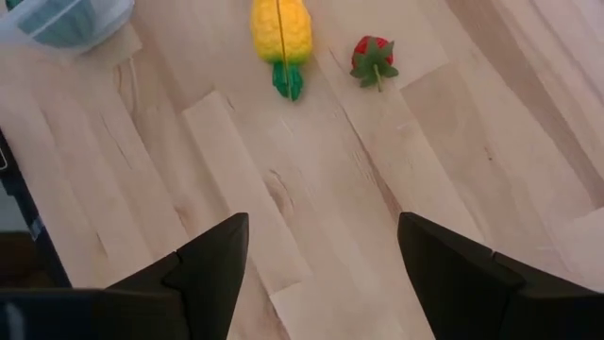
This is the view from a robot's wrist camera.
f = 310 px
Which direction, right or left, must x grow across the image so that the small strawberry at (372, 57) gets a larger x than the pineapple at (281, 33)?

right

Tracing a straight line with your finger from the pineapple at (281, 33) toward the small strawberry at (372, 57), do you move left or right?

right

